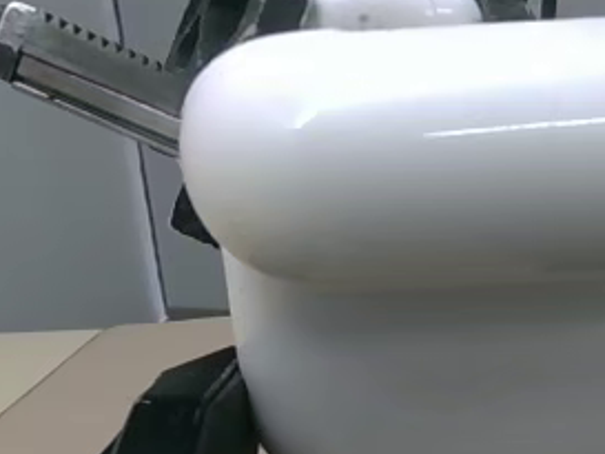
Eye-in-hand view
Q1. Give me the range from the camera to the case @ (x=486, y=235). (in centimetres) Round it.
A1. It's roughly 7 centimetres from the lens.

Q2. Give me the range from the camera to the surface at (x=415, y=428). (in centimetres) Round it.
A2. It's roughly 9 centimetres from the lens.

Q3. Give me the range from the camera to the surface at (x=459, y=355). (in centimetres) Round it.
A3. It's roughly 8 centimetres from the lens.

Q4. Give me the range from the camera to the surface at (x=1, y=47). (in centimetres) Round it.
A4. It's roughly 13 centimetres from the lens.

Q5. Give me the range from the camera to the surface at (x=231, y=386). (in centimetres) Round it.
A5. It's roughly 9 centimetres from the lens.

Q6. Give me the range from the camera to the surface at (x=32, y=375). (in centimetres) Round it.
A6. It's roughly 70 centimetres from the lens.

